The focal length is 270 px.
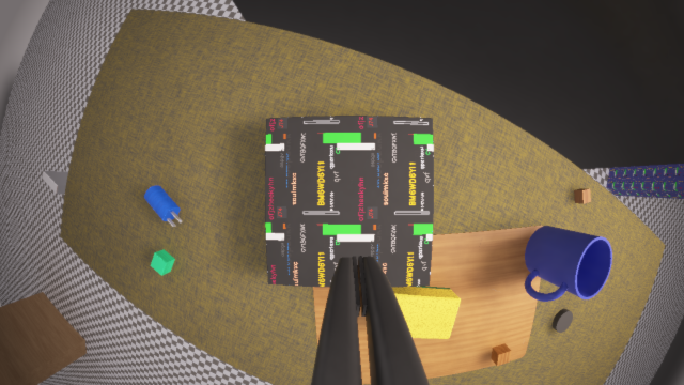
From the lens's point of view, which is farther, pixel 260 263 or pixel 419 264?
pixel 260 263

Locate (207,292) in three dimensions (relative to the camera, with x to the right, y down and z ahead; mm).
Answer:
(-194, 145, 343)

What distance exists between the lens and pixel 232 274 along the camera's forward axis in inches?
13.41

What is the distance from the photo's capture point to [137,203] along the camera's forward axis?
1.129 feet

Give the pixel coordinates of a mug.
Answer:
(562, 262)

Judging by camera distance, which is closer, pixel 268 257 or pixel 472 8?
pixel 268 257

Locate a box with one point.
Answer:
(348,197)

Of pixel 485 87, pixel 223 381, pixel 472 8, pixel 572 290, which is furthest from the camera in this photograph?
pixel 223 381

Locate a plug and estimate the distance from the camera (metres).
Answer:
(162, 204), 0.311 metres

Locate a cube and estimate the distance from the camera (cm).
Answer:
(500, 354), 30.6 cm

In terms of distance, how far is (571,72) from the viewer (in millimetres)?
382

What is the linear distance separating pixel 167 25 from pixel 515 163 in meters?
0.595

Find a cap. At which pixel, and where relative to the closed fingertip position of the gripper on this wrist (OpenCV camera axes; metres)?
[562,320], offset (0.361, 0.177, 0.175)

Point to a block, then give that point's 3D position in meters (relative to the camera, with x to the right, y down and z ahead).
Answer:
(162, 262), at (-0.254, 0.099, 0.319)

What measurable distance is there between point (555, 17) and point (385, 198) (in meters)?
0.433

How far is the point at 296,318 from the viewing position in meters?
0.339

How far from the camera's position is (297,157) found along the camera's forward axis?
11.20 inches

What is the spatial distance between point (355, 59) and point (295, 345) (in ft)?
1.319

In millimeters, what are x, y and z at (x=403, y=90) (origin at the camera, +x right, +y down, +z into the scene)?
(79, -131, 327)

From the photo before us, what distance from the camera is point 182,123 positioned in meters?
0.338

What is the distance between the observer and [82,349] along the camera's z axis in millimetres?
1287

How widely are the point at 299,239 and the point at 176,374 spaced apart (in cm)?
187.3

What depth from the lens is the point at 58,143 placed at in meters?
1.294
